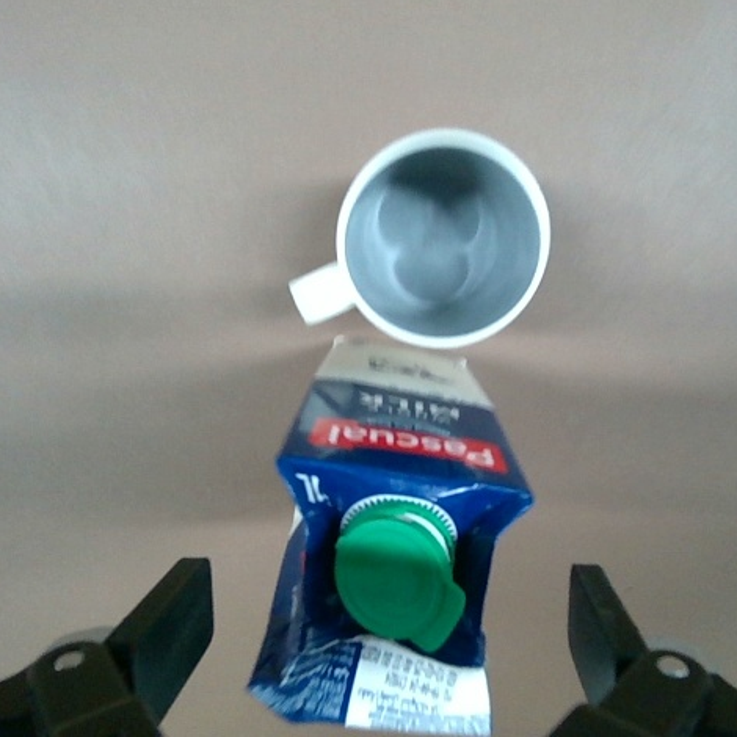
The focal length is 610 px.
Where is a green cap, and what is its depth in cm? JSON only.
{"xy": [395, 548], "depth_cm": 15.4}
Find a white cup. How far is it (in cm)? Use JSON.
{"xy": [444, 220], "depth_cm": 32.5}
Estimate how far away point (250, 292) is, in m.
0.330
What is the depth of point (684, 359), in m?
0.351
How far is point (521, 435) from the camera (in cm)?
35.4
